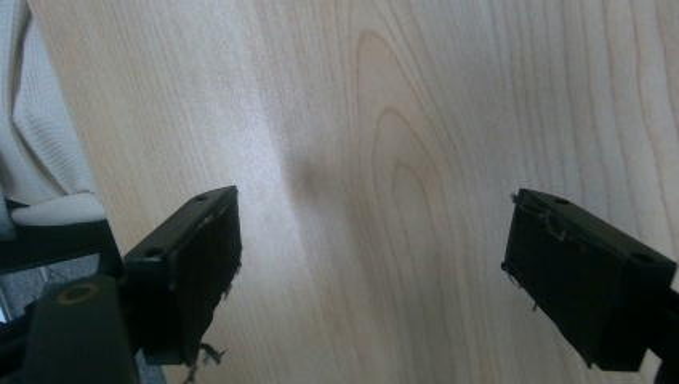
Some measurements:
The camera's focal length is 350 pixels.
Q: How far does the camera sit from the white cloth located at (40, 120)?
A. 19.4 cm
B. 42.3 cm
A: A
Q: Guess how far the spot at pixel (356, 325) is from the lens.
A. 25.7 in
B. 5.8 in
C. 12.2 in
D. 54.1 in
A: B
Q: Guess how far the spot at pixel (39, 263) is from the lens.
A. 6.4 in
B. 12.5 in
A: B
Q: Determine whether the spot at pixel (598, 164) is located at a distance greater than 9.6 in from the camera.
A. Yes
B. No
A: B
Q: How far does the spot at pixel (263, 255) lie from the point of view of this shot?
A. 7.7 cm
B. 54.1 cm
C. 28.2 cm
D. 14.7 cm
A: D
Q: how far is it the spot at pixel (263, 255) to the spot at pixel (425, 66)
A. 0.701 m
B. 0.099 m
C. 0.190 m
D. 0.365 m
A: B
